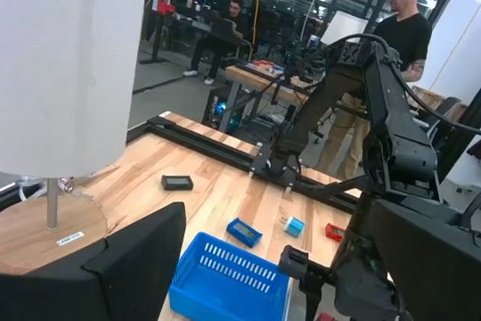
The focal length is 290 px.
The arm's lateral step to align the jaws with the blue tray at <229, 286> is 0.053 meters to the left.
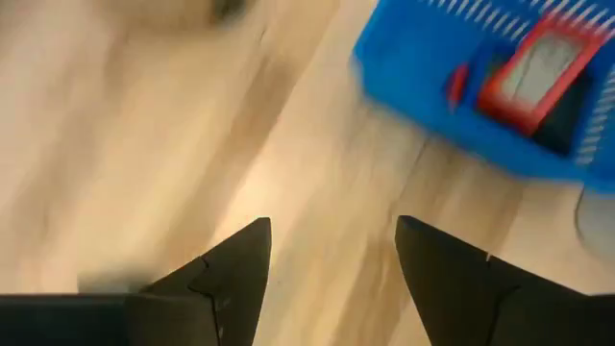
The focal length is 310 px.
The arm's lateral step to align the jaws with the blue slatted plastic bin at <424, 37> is 0.075 meters to the right.
